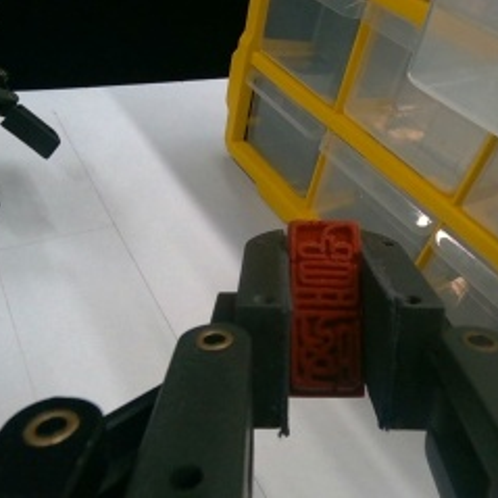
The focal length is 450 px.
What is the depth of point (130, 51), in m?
1.122
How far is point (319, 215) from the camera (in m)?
0.402
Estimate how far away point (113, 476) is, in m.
0.061
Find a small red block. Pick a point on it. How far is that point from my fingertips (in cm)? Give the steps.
Where the fingertips would meet: pixel (313, 273), depth ≈ 11.2 cm
Small red block: pixel (324, 307), depth ≈ 9.6 cm
Forward = object depth - fingertip depth = 9.6 - 11.2 = -1.6 cm
Right of the fingertips ≈ 0.1 cm
Down from the fingertips ≈ 0.6 cm
Straight-line distance = √(forward² + right² + down²) = √((-1.6)² + 0.1² + 0.6²) = 1.7 cm
